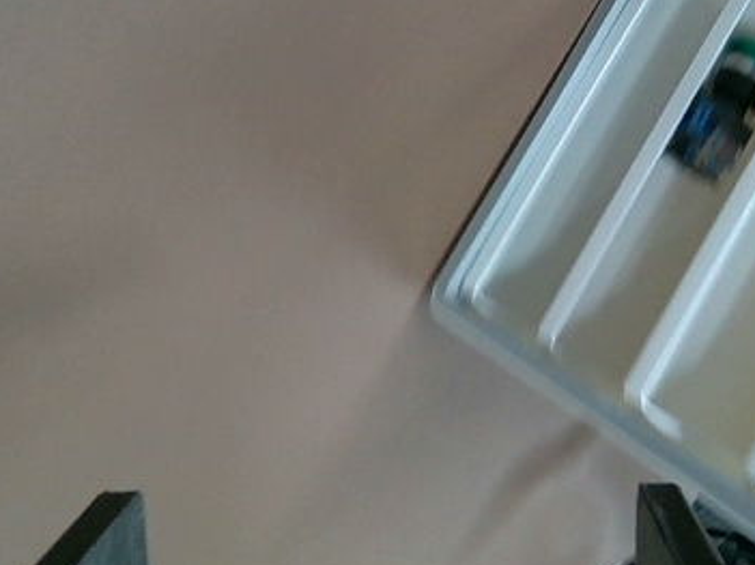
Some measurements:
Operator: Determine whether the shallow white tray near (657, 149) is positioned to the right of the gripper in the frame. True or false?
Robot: true
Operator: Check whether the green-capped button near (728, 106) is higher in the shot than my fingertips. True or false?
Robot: true
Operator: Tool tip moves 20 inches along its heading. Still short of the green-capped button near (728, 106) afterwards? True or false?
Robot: false
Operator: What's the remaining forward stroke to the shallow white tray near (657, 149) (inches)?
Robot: roughly 11.7 inches
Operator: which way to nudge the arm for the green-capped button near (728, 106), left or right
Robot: right
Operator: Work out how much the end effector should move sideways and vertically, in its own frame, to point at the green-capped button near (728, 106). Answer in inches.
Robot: right by 6.3 inches; up by 3.3 inches
